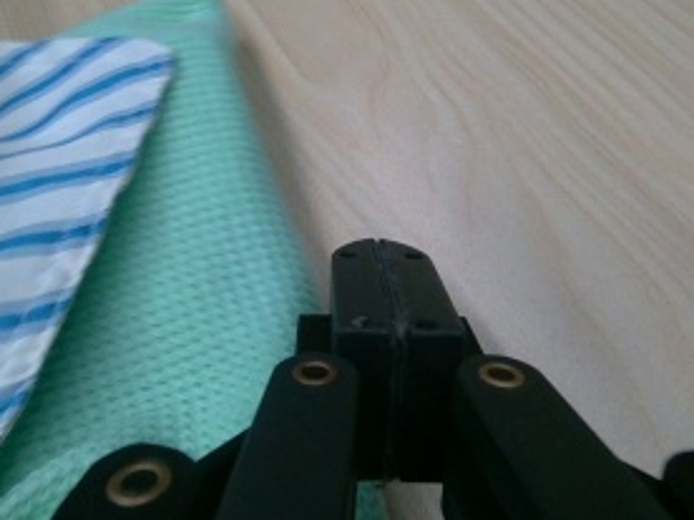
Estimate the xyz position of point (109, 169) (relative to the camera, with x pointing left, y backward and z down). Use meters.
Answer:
(0.047, -0.106, -0.018)

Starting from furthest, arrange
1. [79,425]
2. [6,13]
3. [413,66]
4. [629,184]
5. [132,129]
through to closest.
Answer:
[6,13] → [413,66] → [629,184] → [132,129] → [79,425]

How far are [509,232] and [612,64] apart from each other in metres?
0.065

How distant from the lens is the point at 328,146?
0.147 m

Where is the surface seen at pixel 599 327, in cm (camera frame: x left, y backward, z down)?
(-5.5, -12.3, 1.5)

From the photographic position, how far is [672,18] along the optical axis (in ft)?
0.535

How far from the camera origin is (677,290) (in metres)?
0.126

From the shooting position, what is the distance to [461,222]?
0.135 m

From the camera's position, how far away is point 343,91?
15.5 centimetres

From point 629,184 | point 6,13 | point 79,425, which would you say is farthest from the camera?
point 6,13

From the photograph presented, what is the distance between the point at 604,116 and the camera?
14.8 centimetres

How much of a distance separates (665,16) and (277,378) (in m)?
0.165

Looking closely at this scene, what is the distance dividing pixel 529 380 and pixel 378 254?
0.036 metres

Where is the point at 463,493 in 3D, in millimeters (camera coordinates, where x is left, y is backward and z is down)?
(-15, -70, 29)

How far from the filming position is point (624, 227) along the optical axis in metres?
0.133

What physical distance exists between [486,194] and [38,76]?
4.87 inches

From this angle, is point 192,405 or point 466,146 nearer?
point 192,405

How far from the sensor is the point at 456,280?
12.9 centimetres

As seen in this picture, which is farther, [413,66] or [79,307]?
[413,66]

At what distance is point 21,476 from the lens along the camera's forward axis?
0.081 m

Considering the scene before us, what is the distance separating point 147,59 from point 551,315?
0.119m

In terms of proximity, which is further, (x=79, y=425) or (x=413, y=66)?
(x=413, y=66)
